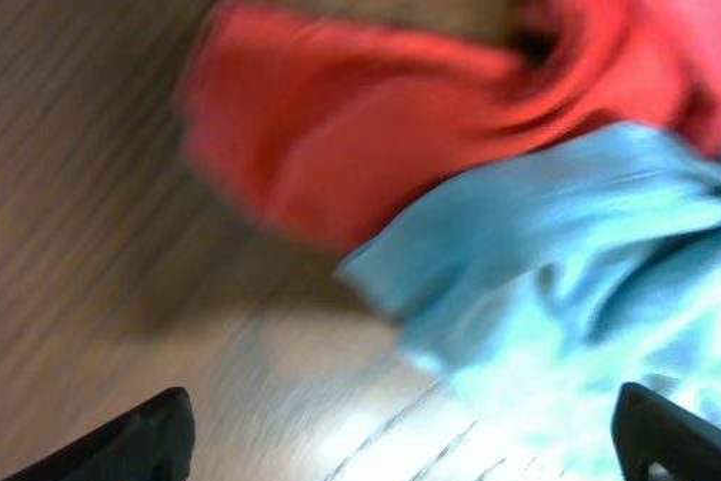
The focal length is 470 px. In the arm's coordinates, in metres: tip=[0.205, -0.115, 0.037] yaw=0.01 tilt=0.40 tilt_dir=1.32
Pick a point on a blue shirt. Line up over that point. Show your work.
Blue shirt: pixel (590, 243)
Spot straight below the gripper: (383, 359)
Error right in the image ~ 0.048 m
Error up in the image ~ 0.038 m
Image right, in the arm's axes = (cos(yaw), sin(yaw)) = (cos(0.01), sin(0.01)) = (1.000, 0.010)
Image up, in the arm's axes = (-sin(yaw), cos(yaw)) = (-0.010, 1.000)
Move = error right * image right + error up * image up = 0.048 * (1.000, 0.010) + 0.038 * (-0.010, 1.000) = (0.048, 0.038) m
Goal = tip + move = (0.205, -0.115) + (0.048, 0.038) = (0.253, -0.077) m
Length of the move = sqrt(0.048**2 + 0.038**2) = 0.061 m
Lined up before the move (within 0.02 m)? 0.061 >= 0.02, so no
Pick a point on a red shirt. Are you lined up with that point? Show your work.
Red shirt: pixel (419, 114)
Spot straight below the gripper: (383, 359)
Error right in the image ~ 0.008 m
Error up in the image ~ 0.070 m
Image right, in the arm's axes = (cos(yaw), sin(yaw)) = (cos(0.01), sin(0.01)) = (1.000, 0.010)
Image up, in the arm's axes = (-sin(yaw), cos(yaw)) = (-0.010, 1.000)
Move = error right * image right + error up * image up = 0.008 * (1.000, 0.010) + 0.070 * (-0.010, 1.000) = (0.007, 0.070) m
Goal = tip + move = (0.205, -0.115) + (0.007, 0.070) = (0.212, -0.045) m
Length of the move = sqrt(0.007**2 + 0.070**2) = 0.070 m
Lined up (within 0.02 m)? 0.070 >= 0.02, so no
